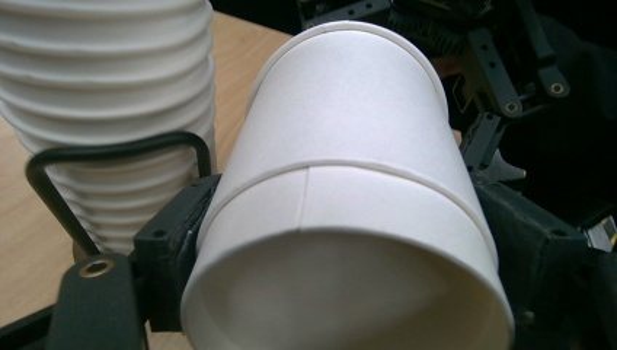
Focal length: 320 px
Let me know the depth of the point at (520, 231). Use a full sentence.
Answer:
Measured from the camera, the point at (520, 231) is 6.9 centimeters away.
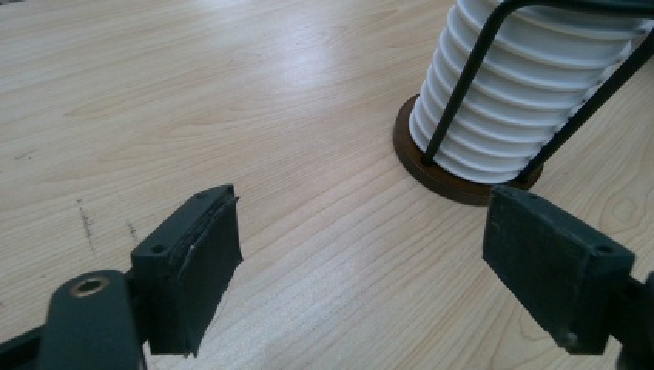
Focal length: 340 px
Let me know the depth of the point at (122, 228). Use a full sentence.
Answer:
Measured from the camera, the point at (122, 228) is 18.6 centimeters away.
